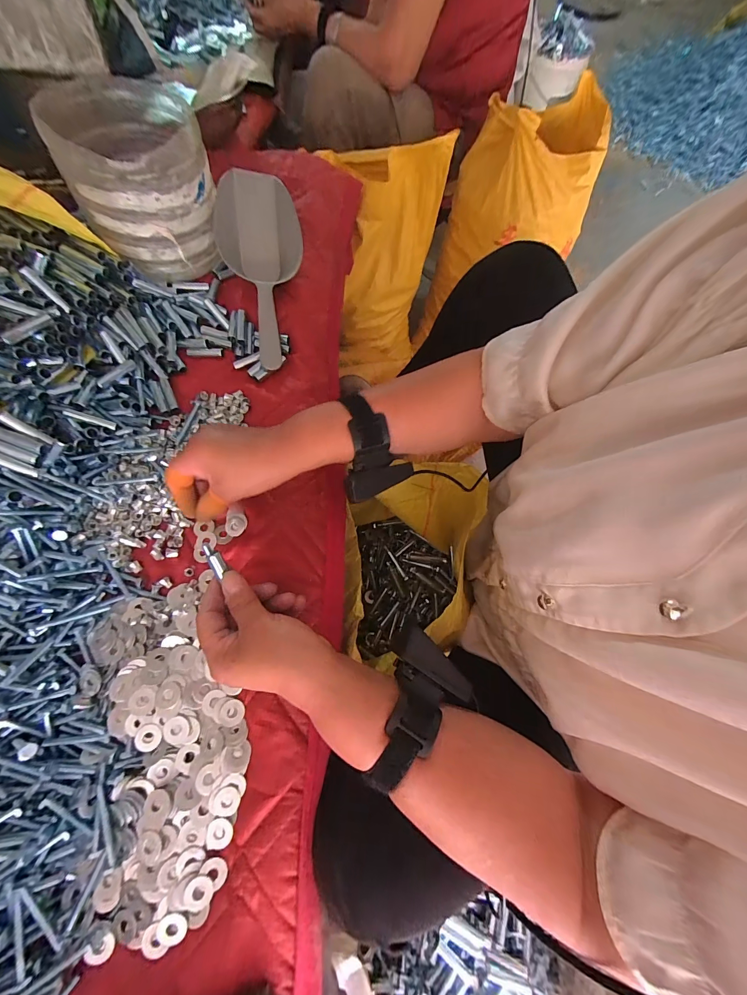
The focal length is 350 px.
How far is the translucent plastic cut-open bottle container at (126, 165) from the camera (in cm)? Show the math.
Opposite edges: (92, 76), (195, 280)
Actual span ≈ 27.8 cm
Apparent span = √((195 - 92)² + (280 - 76)²) = 229 px
Depth = focal length × actual span / apparent span = 350 × 27.8 / 229 = 42.5 cm
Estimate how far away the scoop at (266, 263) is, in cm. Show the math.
Opposite edges: (220, 177), (282, 364)
Actual span ≈ 25.9 cm
Apparent span = √((282 - 220)² + (364 - 177)²) = 197 px
Depth = focal length × actual span / apparent span = 350 × 25.9 / 197 = 46.0 cm
